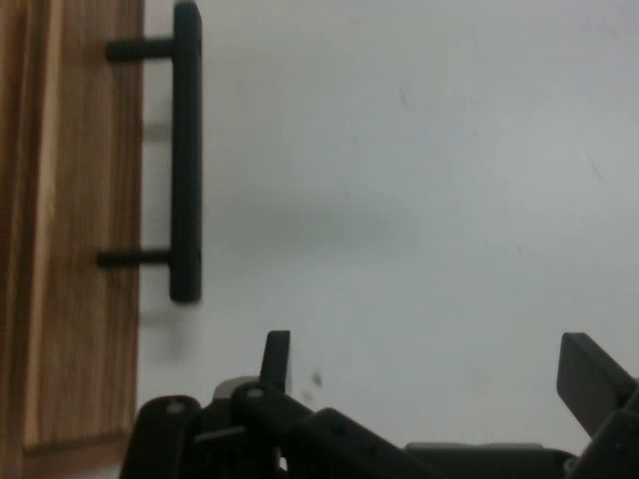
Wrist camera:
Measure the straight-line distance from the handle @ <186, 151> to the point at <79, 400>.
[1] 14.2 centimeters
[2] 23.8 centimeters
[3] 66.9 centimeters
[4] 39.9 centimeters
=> 1
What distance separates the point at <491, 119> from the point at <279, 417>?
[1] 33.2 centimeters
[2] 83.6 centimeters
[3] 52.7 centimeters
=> 1
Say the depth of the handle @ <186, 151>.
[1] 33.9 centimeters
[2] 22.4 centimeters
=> 1
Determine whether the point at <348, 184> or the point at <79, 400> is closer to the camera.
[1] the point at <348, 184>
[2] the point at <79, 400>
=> 2
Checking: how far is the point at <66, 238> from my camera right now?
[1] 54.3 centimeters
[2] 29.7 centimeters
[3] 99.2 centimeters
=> 2
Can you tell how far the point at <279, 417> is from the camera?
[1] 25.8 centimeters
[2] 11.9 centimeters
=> 2
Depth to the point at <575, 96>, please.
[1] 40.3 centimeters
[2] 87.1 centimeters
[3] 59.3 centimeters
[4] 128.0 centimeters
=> 1
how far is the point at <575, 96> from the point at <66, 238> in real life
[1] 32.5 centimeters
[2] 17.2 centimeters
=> 1
